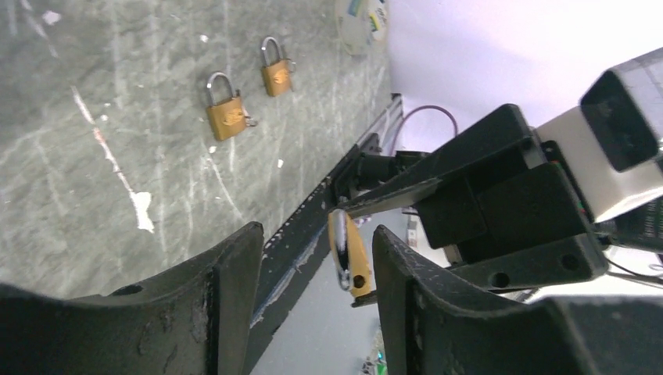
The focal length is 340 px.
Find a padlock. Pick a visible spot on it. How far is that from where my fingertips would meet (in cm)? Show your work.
Where the fingertips would meet: at (316, 229), depth ≈ 14.9 cm
Padlock: at (224, 111), depth ≈ 30.4 cm
Ahead = object depth − fingertip depth = 30.4 − 14.9 = 15.5 cm
Right of the fingertips ≈ -8.9 cm
Down from the fingertips ≈ -8.8 cm
Straight-line distance = √(ahead² + right² + down²) = √(15.5² + (-8.9)² + (-8.8)²) = 19.9 cm
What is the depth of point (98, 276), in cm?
23.1
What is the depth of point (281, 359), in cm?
45.1
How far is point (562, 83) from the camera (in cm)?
63.8
